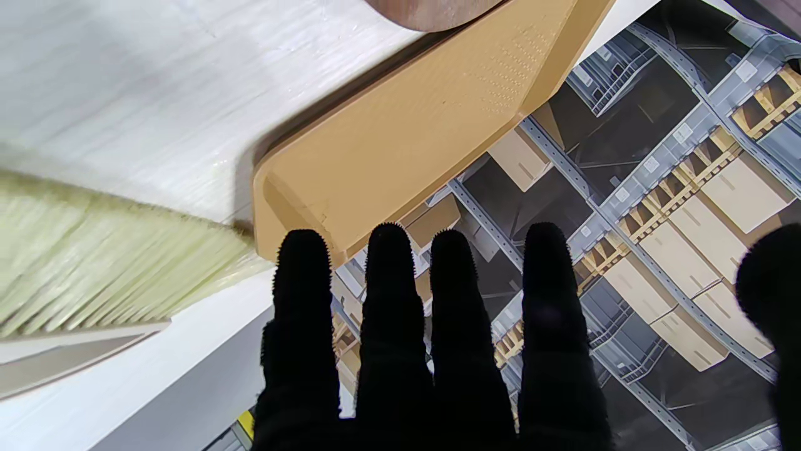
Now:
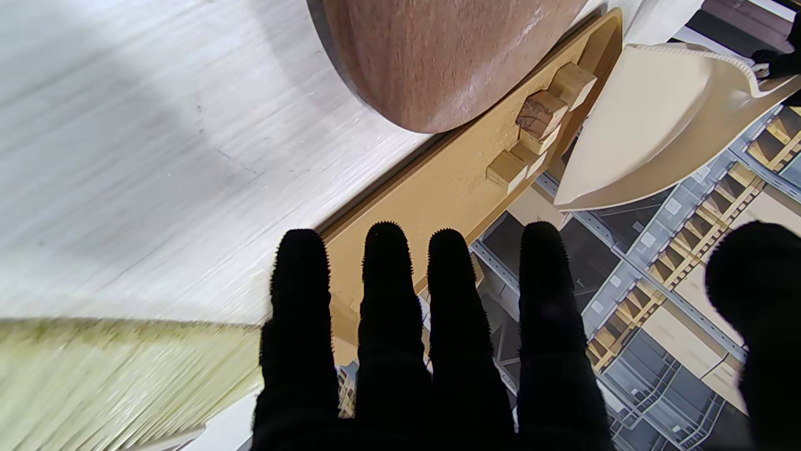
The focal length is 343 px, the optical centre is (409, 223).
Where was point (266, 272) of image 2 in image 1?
[230, 163]
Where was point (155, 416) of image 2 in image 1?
[116, 298]
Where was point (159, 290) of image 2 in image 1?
[111, 158]
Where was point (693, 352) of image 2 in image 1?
[646, 301]
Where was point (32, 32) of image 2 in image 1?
out of view
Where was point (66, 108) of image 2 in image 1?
out of view
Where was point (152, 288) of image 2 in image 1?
[103, 153]
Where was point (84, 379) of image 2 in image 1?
[33, 239]
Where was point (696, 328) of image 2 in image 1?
[652, 281]
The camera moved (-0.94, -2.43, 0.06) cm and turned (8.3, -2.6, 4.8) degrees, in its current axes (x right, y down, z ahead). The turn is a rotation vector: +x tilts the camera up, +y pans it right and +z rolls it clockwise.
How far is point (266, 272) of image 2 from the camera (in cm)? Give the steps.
Match in image 1: (230, 163)
Lens distortion: small
Without the rotation = (230, 163) rotated by (-8.3, 2.6, -4.8) degrees = (249, 228)
Disparity in y = 228 - 272 = -44 px
Pixels from centre = 228 - 223 = 5 px
Depth = (focal length * move down - pixels from centre * move ahead) / disparity = (343 * (-2.43) - 5 * 0.06) / (-44) = (-833.49 - 0.3) / (-44) = -833.79 / (-44) = 18.9 cm
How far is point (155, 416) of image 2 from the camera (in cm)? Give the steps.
Match in image 1: (116, 298)
Lens distortion: small
Without the rotation = (116, 298) rotated by (-8.3, 2.6, -4.8) degrees = (138, 373)
Disparity in y = 373 - 416 = -43 px
Pixels from centre = 373 - 223 = 150 px
Depth = (focal length * move down - pixels from centre * move ahead) / disparity = (343 * (-2.43) - 150 * 0.06) / (-43) = (-833.49 - 9) / (-43) = -842.49 / (-43) = 19.6 cm
